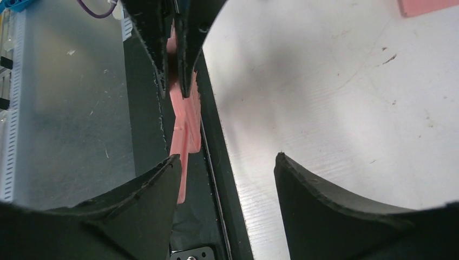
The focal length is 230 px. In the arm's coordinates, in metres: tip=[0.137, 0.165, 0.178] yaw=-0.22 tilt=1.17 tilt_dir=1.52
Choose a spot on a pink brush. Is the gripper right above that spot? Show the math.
Pink brush: at (185, 145)
Spot straight below the gripper: (278, 176)
Gap right in the image ≈ -0.043 m
Gap up in the image ≈ 0.015 m
Image right, in the arm's axes = (cos(yaw), sin(yaw)) = (cos(-0.22), sin(-0.22)) = (0.976, -0.218)
Image up, in the arm's axes = (-sin(yaw), cos(yaw)) = (0.218, 0.976)
Move = gap right · image right + gap up · image up = -0.043 · (0.976, -0.218) + 0.015 · (0.218, 0.976) = (-0.039, 0.024) m
New position = tip + move = (0.137, 0.165) + (-0.039, 0.024) = (0.098, 0.189) m
Distance to move = √((-0.039)² + 0.024²) = 0.046 m
Lined up (within 0.02 m)? 0.046 ≥ 0.02, so no
